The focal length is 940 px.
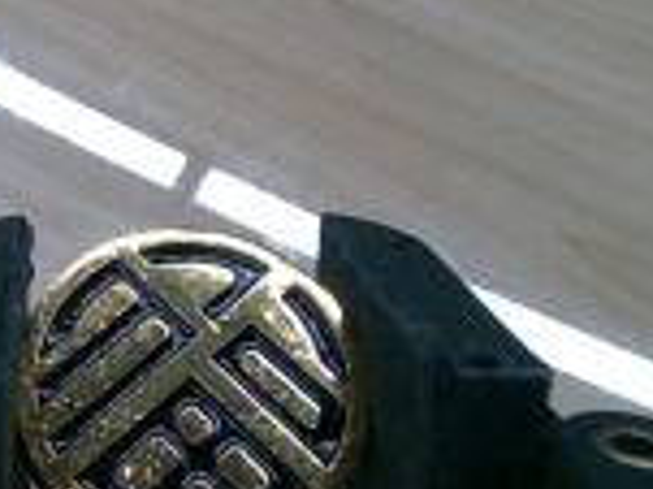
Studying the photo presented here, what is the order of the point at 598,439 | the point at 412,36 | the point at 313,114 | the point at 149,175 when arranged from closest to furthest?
the point at 598,439 → the point at 149,175 → the point at 313,114 → the point at 412,36

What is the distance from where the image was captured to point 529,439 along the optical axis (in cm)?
7.8

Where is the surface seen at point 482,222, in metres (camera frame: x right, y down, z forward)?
(0.036, -0.005, 0.246)

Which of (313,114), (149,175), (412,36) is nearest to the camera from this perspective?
(149,175)

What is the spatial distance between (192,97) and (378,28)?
0.062 metres

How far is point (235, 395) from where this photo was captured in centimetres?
8.5

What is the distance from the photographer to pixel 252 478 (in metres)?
0.081

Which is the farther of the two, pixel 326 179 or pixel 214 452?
pixel 326 179

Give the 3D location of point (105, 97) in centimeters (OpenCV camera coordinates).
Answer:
(-5.7, -3.8, 23.8)

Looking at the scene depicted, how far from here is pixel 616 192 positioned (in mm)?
263

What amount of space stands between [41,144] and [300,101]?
7.0 centimetres

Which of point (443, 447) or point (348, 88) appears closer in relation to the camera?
point (443, 447)

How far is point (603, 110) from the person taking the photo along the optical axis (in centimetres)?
27.9

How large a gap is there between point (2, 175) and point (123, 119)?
36 mm

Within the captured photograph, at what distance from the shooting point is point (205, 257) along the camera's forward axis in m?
0.092

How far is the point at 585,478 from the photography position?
7.1 cm

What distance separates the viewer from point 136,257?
90mm

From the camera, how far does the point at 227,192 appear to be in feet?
0.757

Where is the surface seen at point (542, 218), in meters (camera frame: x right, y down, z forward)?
(0.051, -0.007, 0.251)

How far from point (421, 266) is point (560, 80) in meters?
0.202

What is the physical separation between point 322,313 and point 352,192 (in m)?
0.151

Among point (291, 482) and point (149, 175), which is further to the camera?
point (149, 175)

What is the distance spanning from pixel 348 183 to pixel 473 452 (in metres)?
0.168
